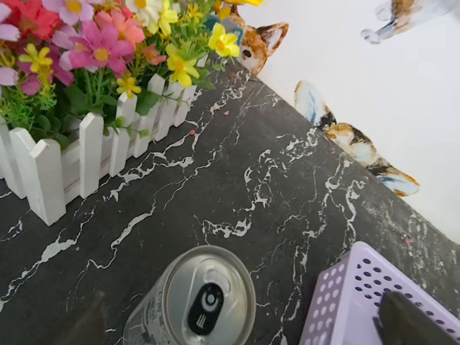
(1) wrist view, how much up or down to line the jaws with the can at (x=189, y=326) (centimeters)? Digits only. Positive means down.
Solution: 5.3
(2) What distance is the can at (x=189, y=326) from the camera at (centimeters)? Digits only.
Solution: 14.4
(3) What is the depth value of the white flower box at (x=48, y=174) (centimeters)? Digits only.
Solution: 21.2
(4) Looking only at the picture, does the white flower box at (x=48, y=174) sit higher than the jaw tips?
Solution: yes
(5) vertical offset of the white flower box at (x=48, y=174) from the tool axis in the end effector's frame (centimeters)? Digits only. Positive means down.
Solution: 2.5
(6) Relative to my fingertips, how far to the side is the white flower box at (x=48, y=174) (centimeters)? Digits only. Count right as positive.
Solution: -14.8
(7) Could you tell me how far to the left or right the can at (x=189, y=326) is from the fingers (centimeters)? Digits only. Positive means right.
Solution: -2.9
